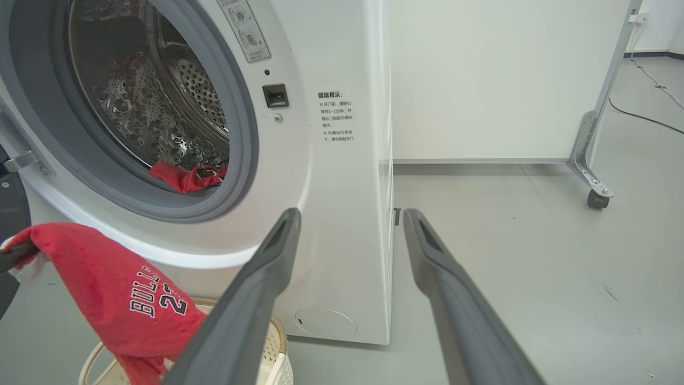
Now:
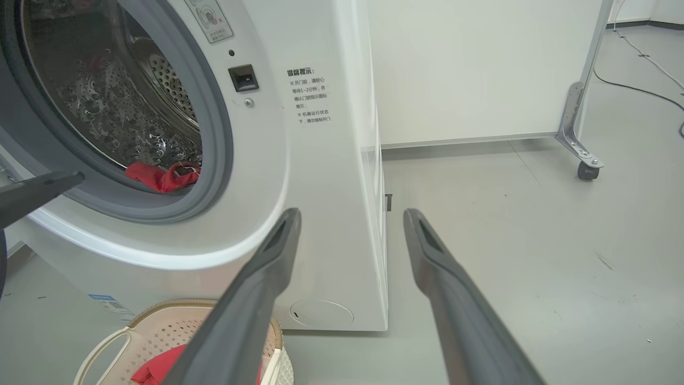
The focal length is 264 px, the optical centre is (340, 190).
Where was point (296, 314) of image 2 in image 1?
[300, 321]
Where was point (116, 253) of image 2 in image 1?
[134, 247]
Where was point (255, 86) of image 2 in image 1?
[286, 104]
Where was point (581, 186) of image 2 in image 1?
[590, 215]
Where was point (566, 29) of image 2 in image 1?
[583, 59]
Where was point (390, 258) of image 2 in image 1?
[395, 272]
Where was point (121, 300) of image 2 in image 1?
hidden
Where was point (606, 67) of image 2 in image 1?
[622, 96]
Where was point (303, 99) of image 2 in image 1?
[330, 119]
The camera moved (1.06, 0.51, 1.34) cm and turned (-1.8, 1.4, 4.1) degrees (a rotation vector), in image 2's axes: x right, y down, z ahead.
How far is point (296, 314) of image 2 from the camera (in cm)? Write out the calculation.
Same point in image 1: (300, 321)
Lens distortion: small
Corrected for the turn = (300, 321) rotated by (1.8, -1.4, -4.1) degrees = (303, 314)
Parallax in x = 303 - 296 = 7 px, too small to triangulate
Depth by eye ≈ 41.9 cm
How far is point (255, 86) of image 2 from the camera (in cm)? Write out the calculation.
Same point in image 1: (286, 104)
Lens distortion: small
Corrected for the turn = (286, 104) rotated by (1.8, -1.4, -4.1) degrees = (272, 99)
Parallax in x = 272 - 255 = 17 px
Pixels from centre = 272 - 340 = -68 px
Depth = (focal length · move right - pixels from centre · move ahead) / parallax = (264 · 1.06 - (-68) · 1.34) / 17 = (279.84 - (-91.12)) / 17 = 370.96 / 17 = 21.8 cm
